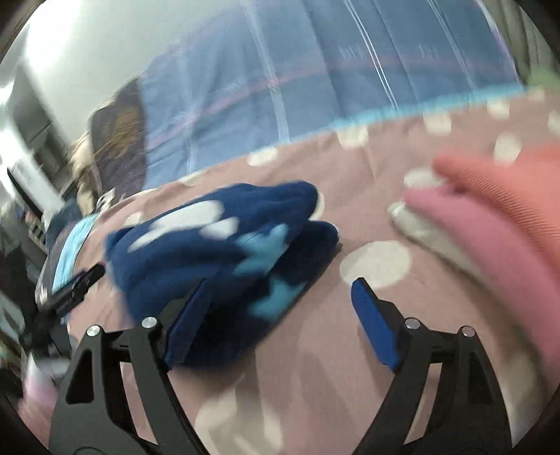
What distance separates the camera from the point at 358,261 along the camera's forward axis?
0.177m

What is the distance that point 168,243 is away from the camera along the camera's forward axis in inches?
5.01

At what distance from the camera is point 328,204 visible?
0.988 ft

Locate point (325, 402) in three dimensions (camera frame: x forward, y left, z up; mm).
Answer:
(94, -27, -109)

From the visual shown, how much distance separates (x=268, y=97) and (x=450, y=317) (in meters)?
0.599

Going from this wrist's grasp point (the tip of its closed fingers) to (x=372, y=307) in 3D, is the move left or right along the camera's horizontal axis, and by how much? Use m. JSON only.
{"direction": "right", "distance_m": 0.042}

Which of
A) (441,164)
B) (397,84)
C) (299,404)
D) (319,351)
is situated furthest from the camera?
(397,84)

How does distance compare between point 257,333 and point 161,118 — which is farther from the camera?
point 161,118

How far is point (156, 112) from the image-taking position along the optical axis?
643 millimetres

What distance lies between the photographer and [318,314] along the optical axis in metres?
0.145

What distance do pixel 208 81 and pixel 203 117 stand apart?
0.422ft

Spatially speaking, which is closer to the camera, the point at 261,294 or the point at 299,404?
the point at 299,404

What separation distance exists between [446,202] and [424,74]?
53.5cm

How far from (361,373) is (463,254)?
10.7cm

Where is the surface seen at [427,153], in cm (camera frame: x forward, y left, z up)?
(27.7, -24.0, 11.2)

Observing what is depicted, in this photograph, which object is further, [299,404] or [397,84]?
[397,84]

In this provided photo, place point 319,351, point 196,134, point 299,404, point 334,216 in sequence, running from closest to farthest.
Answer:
point 299,404, point 319,351, point 334,216, point 196,134

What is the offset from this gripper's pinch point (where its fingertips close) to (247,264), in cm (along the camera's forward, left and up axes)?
(0.9, 2.3, 0.9)

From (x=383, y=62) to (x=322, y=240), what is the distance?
1.777 ft

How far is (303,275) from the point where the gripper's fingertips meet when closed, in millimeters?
45

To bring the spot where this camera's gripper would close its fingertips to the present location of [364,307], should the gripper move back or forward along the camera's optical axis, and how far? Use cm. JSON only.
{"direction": "back", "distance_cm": 3.1}

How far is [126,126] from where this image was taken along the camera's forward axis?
2.249 ft

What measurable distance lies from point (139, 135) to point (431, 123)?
0.966 metres

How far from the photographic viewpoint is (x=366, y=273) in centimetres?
16.2

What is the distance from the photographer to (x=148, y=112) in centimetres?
65.3

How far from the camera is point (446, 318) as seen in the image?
0.322 feet

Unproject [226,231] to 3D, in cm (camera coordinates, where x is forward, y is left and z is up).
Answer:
(14.1, 3.6, -0.7)
